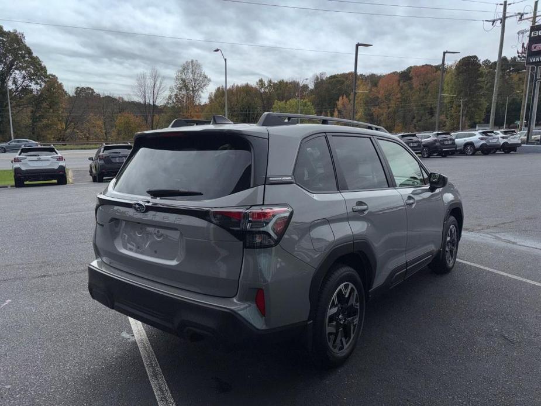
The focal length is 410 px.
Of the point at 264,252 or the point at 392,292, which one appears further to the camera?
the point at 392,292

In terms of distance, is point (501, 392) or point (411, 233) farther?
point (411, 233)

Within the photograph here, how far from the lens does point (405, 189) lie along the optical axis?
3959 millimetres

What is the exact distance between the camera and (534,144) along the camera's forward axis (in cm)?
3569

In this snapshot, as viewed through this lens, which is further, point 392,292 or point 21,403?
point 392,292

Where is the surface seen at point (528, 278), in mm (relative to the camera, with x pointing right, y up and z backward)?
(3164, -922, -5020)

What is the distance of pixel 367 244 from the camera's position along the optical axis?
3182 mm

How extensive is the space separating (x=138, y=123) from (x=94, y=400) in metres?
63.9

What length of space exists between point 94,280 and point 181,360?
2.99 feet

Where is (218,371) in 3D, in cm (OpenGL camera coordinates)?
(-38, -124, -301)

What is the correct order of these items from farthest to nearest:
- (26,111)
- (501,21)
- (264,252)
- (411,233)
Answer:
1. (26,111)
2. (501,21)
3. (411,233)
4. (264,252)

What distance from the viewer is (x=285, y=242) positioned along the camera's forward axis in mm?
2506

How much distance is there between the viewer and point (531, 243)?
6641 millimetres

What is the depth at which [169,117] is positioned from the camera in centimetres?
6369

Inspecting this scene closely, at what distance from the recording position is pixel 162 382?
287cm

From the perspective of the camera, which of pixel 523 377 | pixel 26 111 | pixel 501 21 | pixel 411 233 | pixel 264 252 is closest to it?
pixel 264 252

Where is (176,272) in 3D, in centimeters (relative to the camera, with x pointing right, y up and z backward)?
(-61, -45, -265)

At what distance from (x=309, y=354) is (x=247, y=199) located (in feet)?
3.94

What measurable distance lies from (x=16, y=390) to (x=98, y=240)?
115 cm

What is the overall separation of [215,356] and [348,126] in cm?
236

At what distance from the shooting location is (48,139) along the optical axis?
61.5 metres

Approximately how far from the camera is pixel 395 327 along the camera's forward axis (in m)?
3.71

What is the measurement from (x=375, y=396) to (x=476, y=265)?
3.54 metres
